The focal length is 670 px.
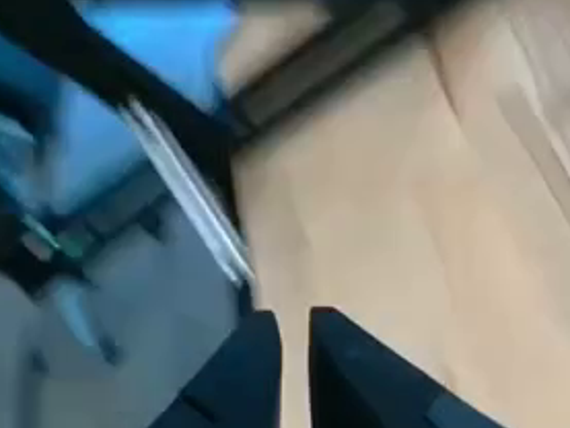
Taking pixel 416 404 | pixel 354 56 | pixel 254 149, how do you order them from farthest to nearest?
pixel 254 149, pixel 354 56, pixel 416 404

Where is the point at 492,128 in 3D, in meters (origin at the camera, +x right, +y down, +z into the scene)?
(0.132, -0.055, 0.443)

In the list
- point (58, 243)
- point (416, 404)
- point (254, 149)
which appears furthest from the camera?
point (58, 243)

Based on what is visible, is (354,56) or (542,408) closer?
(542,408)

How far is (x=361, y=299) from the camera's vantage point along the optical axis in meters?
0.45

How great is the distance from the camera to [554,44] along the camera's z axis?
1.451 ft

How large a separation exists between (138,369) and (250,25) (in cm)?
140.1

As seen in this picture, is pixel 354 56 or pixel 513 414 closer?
pixel 513 414

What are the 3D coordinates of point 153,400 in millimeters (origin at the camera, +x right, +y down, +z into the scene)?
(-358, 503, 1774)

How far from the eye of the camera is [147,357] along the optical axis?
1861 millimetres

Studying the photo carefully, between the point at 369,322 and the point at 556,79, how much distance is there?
191mm

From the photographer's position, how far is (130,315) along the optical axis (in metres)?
1.98

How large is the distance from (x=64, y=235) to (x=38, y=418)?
162.5cm

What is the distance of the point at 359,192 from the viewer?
49.0cm

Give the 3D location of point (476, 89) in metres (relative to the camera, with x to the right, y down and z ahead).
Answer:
(0.128, -0.084, 0.465)

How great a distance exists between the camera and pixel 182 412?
0.227ft

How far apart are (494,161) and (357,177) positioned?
4.07 inches

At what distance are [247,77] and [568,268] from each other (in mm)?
346

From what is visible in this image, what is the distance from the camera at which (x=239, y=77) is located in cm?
63.2

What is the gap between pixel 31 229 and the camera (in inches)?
26.10

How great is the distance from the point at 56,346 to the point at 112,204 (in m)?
1.68

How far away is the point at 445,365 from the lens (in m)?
0.39

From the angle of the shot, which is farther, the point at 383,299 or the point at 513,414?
the point at 383,299
